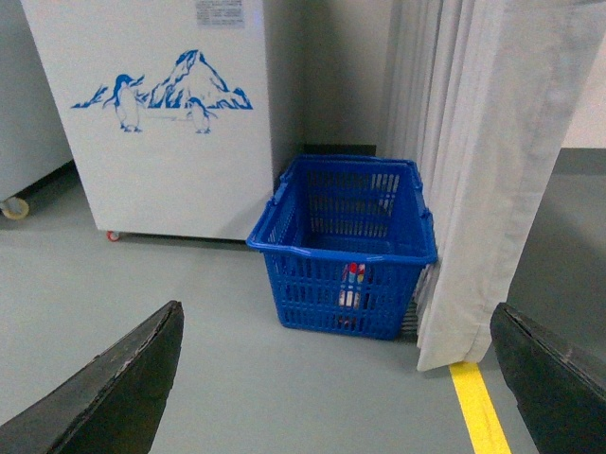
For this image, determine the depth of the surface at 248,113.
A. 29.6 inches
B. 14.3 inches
A. 29.6 inches
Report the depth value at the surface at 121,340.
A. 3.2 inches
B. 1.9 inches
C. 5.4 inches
A. 3.2 inches
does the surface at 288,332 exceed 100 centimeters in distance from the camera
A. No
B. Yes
A. No
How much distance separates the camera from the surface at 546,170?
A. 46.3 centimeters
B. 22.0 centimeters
A. 46.3 centimeters
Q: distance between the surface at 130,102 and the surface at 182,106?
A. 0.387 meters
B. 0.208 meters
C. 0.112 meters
C. 0.112 meters
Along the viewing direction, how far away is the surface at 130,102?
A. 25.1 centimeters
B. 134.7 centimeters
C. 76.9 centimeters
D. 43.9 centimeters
C. 76.9 centimeters
